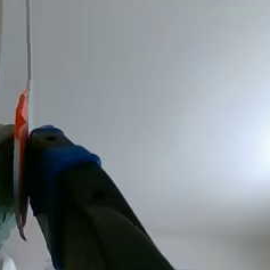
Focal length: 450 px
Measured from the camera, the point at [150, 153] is 197 cm away.
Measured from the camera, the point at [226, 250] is 293 cm away.
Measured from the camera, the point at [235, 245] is 295 cm away.
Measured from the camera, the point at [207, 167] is 211 cm away.
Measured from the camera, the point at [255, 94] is 162 cm away.
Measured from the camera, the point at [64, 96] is 158 cm away.
